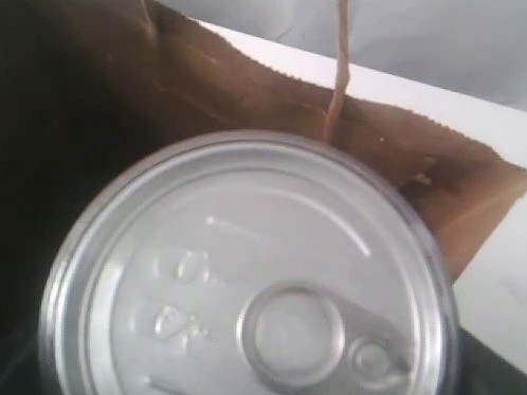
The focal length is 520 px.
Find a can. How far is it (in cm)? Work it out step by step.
Position in the image: (248, 318)
Endpoints: (42, 307), (454, 307)
Apparent size = 454 − 42 = 412 px
Physical size ≈ 8.3 cm
Distance from the camera = focal length × physical size / apparent size = 520 × 8.3 / 412 = 10.5 cm
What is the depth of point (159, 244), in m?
0.109
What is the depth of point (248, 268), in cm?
10.9
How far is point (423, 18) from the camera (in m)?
0.555
